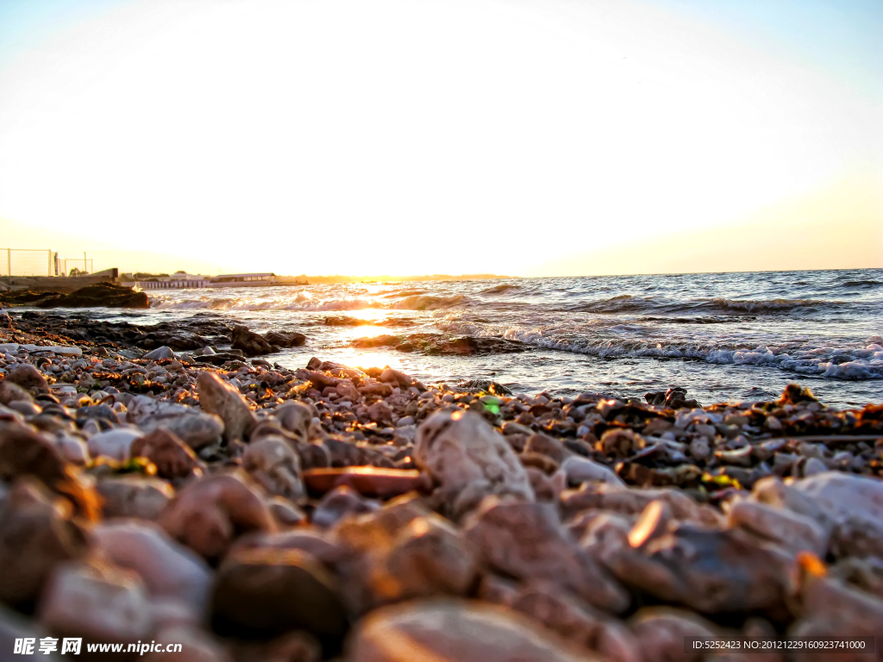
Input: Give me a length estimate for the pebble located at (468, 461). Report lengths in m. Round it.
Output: 0.08 m
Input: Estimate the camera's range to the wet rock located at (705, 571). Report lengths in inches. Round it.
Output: 15 in
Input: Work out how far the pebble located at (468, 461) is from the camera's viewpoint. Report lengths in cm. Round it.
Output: 45 cm
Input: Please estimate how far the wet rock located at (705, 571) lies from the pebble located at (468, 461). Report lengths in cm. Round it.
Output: 15 cm
